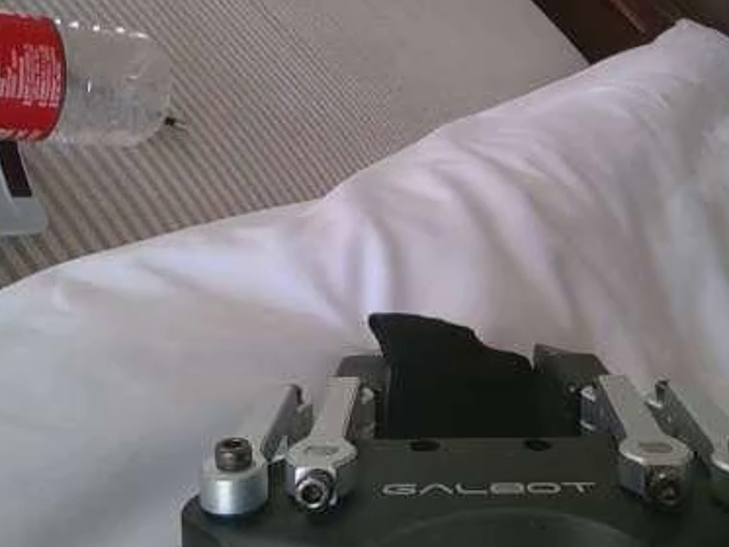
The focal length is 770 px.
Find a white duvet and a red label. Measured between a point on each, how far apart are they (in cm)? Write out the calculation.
White duvet: at (647, 213), depth ≈ 43.4 cm
Red label: at (26, 92), depth ≈ 35.4 cm
Difference in the image plane ≈ 31.5 cm
Depth difference = 43.4 - 35.4 = 8.0 cm
Distance = √(difference in the image plane² + depth difference²) = √(31.5² + 8.0²) = 32.5 cm
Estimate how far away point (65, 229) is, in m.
0.378
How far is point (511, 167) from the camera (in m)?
0.383
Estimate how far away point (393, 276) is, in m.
0.242
